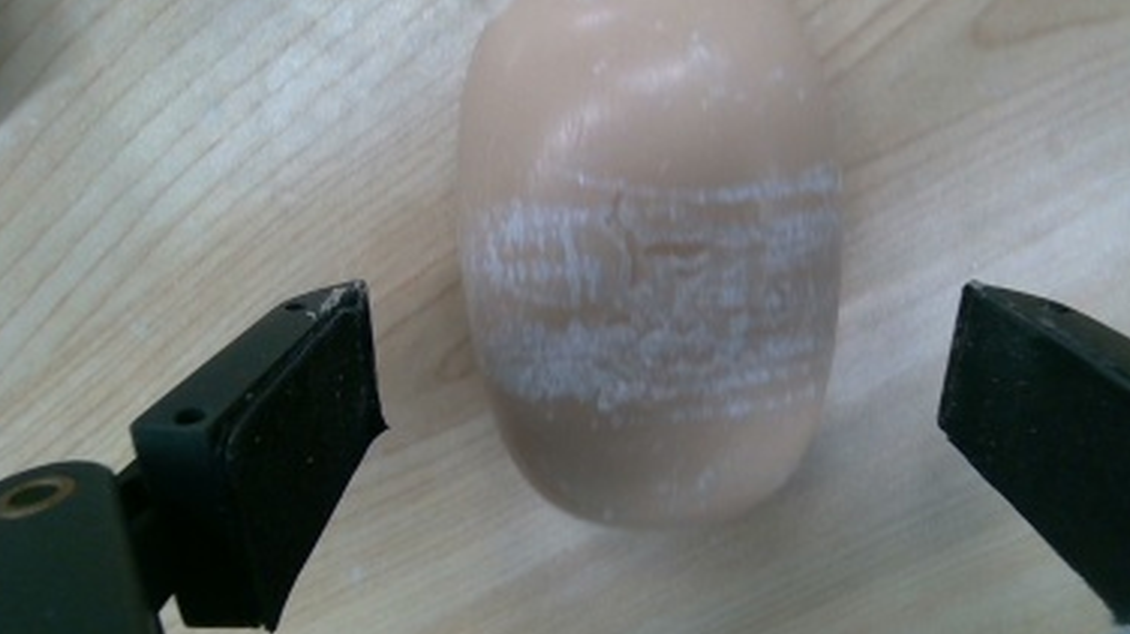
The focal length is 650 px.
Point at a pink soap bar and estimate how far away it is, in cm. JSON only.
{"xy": [647, 226], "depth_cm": 9.0}
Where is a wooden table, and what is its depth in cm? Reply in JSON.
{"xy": [136, 124], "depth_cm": 11.4}
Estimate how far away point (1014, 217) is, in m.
0.11
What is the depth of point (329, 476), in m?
0.08
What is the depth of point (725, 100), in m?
0.09
